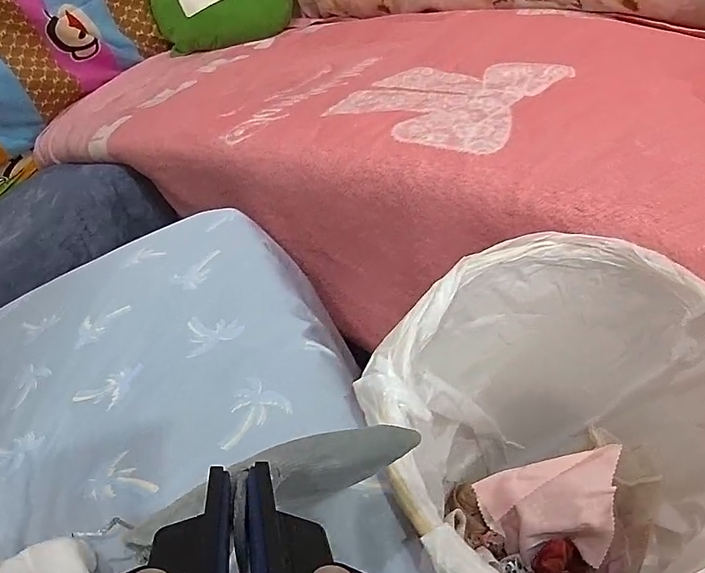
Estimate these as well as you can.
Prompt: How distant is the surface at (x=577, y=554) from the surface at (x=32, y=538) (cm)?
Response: ~37.6 centimeters

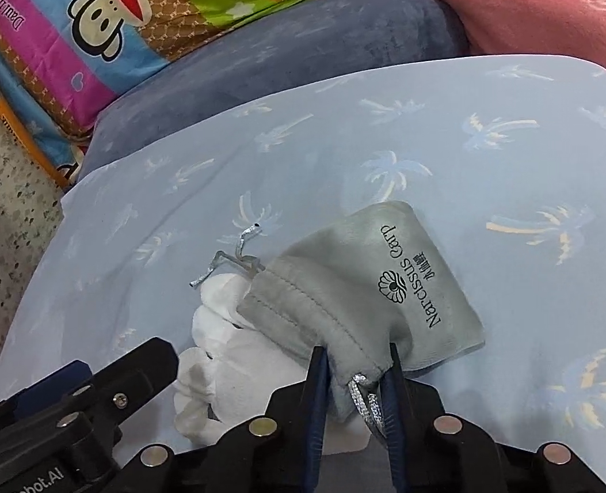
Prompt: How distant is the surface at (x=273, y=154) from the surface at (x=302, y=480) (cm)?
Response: ~23.5 centimeters

